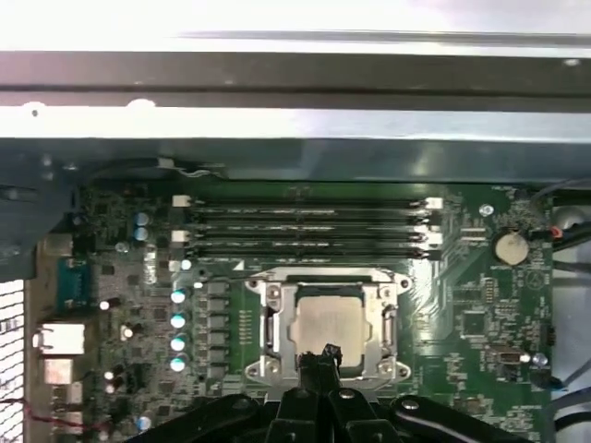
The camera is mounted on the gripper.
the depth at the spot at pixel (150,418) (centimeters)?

about 22.6 centimeters

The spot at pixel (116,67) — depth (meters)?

about 0.078 meters

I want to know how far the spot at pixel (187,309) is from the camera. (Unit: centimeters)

about 22.9 centimeters

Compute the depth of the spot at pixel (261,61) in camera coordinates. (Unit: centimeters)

about 7.8 centimeters

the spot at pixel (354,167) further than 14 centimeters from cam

yes

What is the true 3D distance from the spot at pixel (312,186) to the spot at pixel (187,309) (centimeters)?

about 11.0 centimeters

